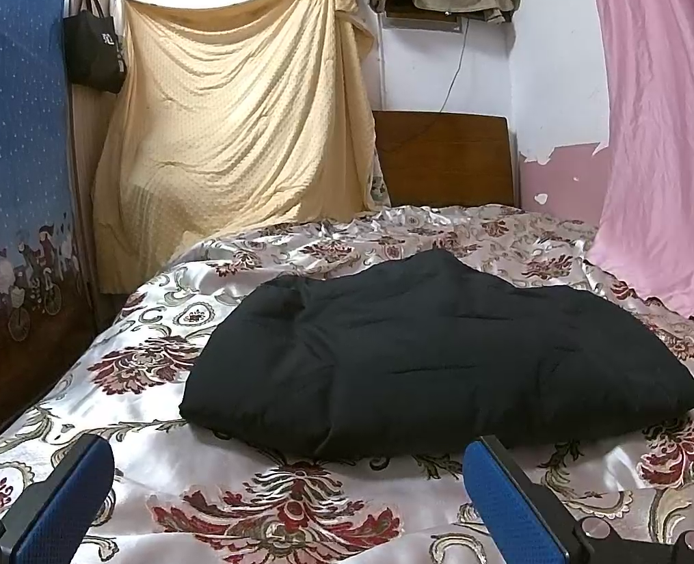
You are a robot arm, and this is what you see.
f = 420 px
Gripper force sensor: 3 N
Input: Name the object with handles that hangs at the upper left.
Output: A black bag
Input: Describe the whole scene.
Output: A bundle of black padded fabric, which looks like a folded jacket, rests on a bed covered in shiny pale fabric with red floral patterns. Behind it are a draped yellow cloth, a wooden headboard and a white and pink wall with peeling paint, with a pink curtain on the right. Two blue-padded gripper fingers reach in from the bottom of the view.
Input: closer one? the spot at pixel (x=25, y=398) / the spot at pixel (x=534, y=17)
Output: spot at pixel (x=25, y=398)
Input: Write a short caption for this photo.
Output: A folded black padded garment lies on a bed with a shiny floral cover, in front of a robot gripper.
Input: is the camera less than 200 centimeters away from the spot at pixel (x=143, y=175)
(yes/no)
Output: Yes
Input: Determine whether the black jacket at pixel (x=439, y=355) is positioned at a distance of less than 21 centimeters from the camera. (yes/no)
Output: No
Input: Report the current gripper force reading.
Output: 3 N
